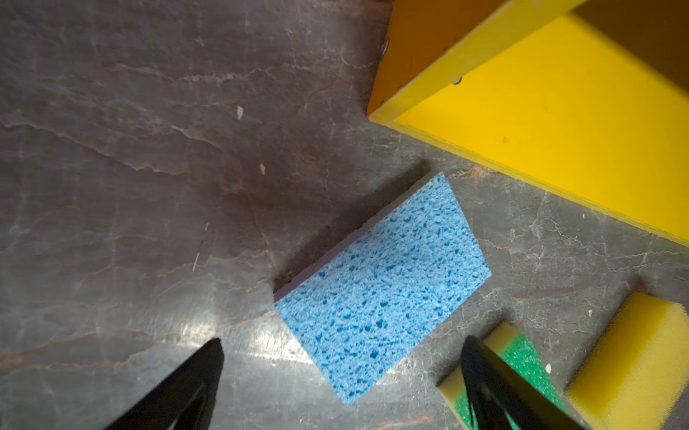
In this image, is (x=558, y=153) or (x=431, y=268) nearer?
(x=431, y=268)

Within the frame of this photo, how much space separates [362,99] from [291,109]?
0.042 metres

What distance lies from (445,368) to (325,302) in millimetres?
110

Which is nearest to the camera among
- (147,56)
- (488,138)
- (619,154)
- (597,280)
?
(147,56)

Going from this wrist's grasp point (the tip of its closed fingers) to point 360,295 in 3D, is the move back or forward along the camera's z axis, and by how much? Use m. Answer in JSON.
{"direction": "forward", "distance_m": 0.043}

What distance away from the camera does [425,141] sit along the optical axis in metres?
0.152

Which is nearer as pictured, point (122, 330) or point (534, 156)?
point (122, 330)

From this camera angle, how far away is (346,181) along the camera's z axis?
144 millimetres

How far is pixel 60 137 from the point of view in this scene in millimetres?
110

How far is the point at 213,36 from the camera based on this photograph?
121 mm

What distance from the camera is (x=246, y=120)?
5.05 inches

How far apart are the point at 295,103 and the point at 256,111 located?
22mm

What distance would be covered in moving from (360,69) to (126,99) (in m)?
0.119

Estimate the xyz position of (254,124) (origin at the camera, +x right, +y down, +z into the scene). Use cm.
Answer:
(-4.7, -4.4, 12.9)

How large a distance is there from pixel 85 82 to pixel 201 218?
0.246 ft

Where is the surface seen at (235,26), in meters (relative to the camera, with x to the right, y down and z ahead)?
(-0.054, -0.089, 0.123)

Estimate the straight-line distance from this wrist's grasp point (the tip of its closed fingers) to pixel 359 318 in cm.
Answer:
4.5

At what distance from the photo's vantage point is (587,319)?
8.12 inches

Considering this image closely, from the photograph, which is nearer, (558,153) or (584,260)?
(558,153)

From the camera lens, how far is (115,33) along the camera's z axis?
11.2cm

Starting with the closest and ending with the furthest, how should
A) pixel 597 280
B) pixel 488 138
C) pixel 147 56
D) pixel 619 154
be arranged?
1. pixel 147 56
2. pixel 488 138
3. pixel 619 154
4. pixel 597 280

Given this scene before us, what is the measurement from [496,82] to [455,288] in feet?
0.405

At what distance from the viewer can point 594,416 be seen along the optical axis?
186 mm

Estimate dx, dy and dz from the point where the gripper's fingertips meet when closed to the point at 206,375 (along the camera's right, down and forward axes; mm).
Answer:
(-47, 2, -12)

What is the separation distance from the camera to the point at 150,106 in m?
0.117

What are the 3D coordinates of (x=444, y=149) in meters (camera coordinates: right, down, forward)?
(0.066, -0.039, 0.157)

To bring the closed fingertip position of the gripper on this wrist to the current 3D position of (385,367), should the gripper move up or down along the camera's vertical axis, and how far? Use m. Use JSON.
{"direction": "down", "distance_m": 0.036}
